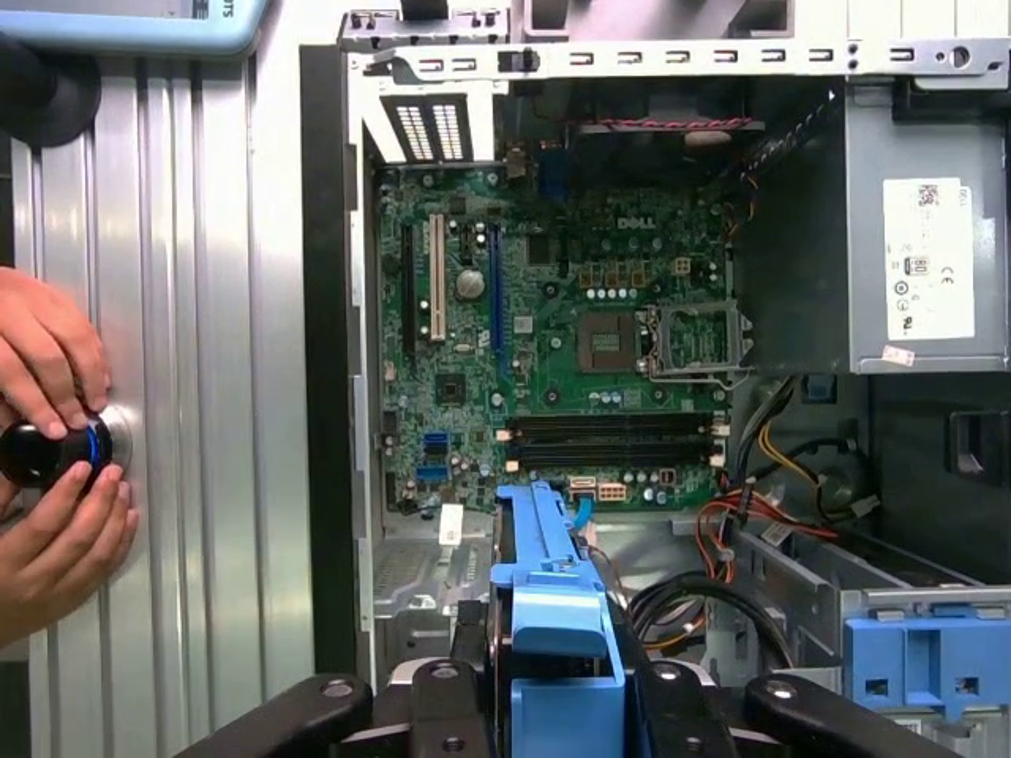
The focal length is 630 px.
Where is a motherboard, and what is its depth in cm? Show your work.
Position in the image: (563, 348)
Edge pixels: (383, 339), (740, 336)
Size in pixels = sqrt((740 - 383)^2 + (339 - 336)^2) = 357 px
Real size: about 24.4 cm
Distance from the camera = focal length * real size / size in pixels = 630 * 24.4 / 357 = 43.1 cm
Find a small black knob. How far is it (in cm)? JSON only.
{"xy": [33, 458], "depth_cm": 41.0}
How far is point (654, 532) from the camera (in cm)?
45.3
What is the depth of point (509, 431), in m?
0.427
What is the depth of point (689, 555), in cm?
45.5
